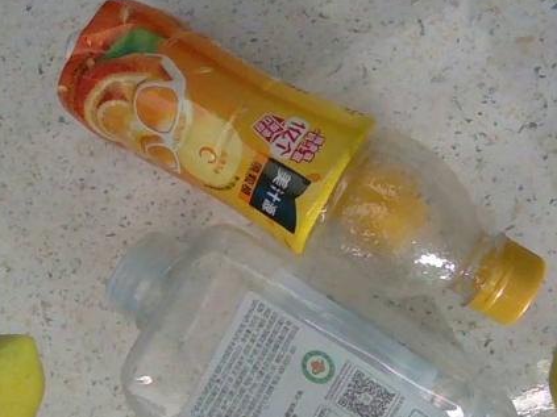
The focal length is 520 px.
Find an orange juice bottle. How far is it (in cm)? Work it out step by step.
Position in the image: (303, 163)
Endpoints: (70, 50), (536, 289)
Size in pixels = √((536 - 70)² + (289 - 50)²) = 524 px
Real size ≈ 20.1 cm
Depth = focal length × real size / size in pixels = 520 × 20.1 / 524 = 19.9 cm
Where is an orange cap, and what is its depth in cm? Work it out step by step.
Position in the image: (511, 271)
Endpoints: (489, 316), (523, 248)
Size in pixels = √((523 - 489)² + (316 - 248)²) = 76 px
Real size ≈ 2.8 cm
Depth = focal length × real size / size in pixels = 520 × 2.8 / 76 = 19.2 cm
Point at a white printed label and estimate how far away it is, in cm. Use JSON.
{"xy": [289, 403], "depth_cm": 19.1}
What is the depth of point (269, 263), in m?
0.199
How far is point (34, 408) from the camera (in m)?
0.092
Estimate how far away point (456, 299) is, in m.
0.229
